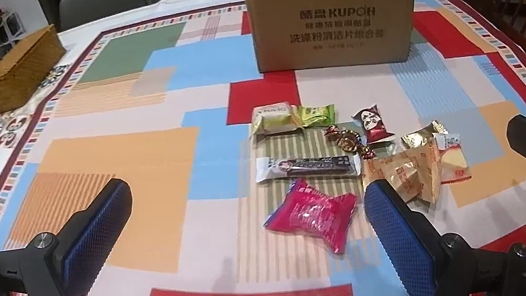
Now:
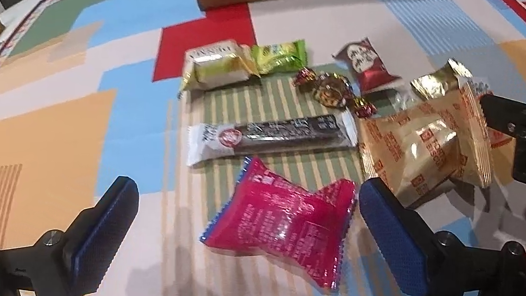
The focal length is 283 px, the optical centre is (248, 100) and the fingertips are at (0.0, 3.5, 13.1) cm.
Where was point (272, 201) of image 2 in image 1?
[309, 202]
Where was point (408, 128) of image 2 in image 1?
[390, 166]
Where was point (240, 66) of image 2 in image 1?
[291, 121]
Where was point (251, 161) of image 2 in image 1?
[298, 180]
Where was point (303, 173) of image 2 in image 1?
[327, 189]
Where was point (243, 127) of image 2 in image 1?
[293, 160]
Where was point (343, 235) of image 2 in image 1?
[348, 224]
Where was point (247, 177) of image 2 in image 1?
[295, 189]
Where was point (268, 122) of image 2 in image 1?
[308, 158]
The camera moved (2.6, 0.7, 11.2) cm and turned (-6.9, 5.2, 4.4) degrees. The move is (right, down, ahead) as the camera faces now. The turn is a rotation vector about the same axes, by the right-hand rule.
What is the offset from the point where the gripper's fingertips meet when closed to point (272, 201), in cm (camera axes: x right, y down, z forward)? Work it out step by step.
In image 1: (309, 202)
Lens distortion: too large to triangulate
Depth ≈ 12.5 cm
Right of the camera ≈ 1.1 cm
Down from the camera ≈ 4.7 cm
Offset = (right, down, depth) - fingertips = (1.1, 4.7, 12.5) - (0.0, 3.5, 13.1) = (1.1, 1.2, -0.6) cm
Between the fingers? yes
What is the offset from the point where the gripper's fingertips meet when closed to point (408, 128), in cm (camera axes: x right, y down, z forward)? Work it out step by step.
In image 1: (390, 166)
Lens distortion: too large to triangulate
Depth ≈ 13.3 cm
Right of the camera ≈ 8.5 cm
Down from the camera ≈ 1.4 cm
Offset = (right, down, depth) - fingertips = (8.5, 1.4, 13.3) - (0.0, 3.5, 13.1) = (8.5, -2.1, 0.2) cm
Between the fingers? no
